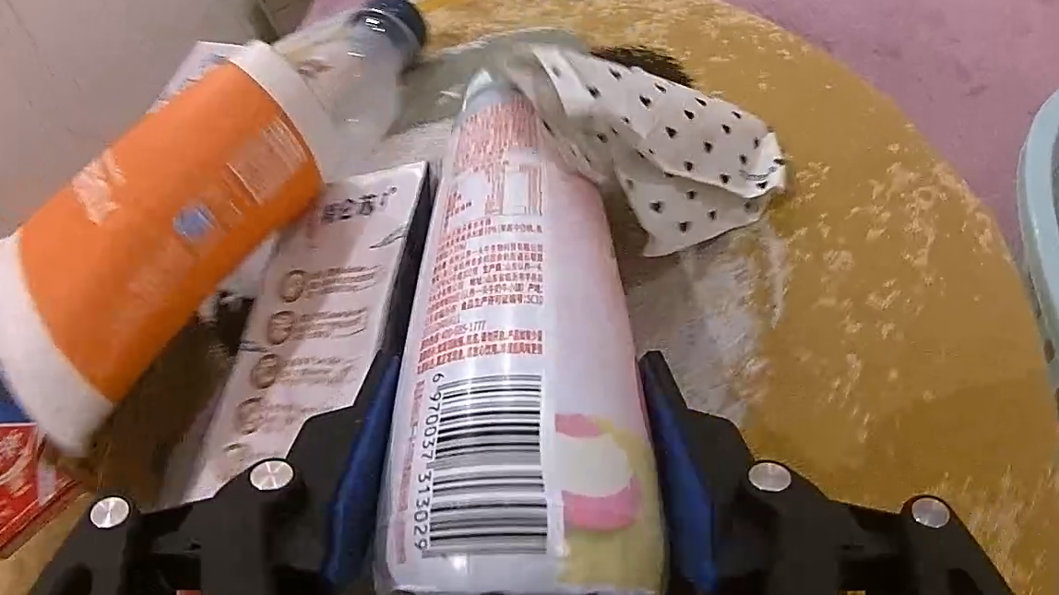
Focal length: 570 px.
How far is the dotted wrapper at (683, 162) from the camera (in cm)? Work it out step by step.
Physical size ≈ 6.8 cm
Edges: (585, 51), (741, 228)
Size in the image = √((741 − 585)² + (228 − 51)²) = 236 px
Distance = focal length × physical size / size in the image = 570 × 6.8 / 236 = 16.4 cm
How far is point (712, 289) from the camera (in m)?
0.153
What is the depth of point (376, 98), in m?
0.249
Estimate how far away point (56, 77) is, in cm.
95.3
